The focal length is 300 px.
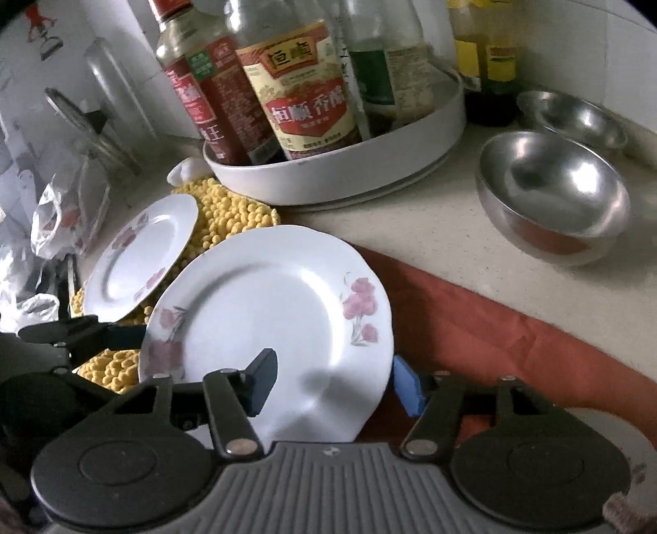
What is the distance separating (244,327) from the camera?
0.178 metres

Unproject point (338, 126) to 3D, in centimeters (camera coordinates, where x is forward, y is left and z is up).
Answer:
(19.9, -0.5, 11.2)

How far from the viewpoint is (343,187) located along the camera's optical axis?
0.231 meters

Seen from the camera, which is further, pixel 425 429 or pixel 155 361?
pixel 155 361

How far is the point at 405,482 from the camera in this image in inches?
1.82

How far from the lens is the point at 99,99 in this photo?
33.3cm

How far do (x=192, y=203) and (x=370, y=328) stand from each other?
23.9 centimetres

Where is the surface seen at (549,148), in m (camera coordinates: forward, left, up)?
(0.168, -0.160, 0.099)

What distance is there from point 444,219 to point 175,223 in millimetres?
259

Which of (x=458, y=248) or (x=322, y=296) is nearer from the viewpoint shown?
(x=322, y=296)

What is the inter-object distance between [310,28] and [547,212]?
19.7 cm

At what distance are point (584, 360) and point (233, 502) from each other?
0.179 m

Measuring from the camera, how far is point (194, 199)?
290 millimetres

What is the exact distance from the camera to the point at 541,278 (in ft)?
0.546

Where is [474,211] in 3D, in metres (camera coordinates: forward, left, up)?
(0.215, -0.110, 0.055)

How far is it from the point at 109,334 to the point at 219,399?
0.157 meters

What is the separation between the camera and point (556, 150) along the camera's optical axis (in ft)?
0.543

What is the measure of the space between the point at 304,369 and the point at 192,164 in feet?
0.985

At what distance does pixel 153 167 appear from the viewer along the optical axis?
43.5 cm

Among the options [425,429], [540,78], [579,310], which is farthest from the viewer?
[540,78]

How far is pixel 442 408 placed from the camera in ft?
0.237

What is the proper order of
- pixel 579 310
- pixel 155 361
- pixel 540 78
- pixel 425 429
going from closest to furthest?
pixel 425 429 → pixel 579 310 → pixel 155 361 → pixel 540 78
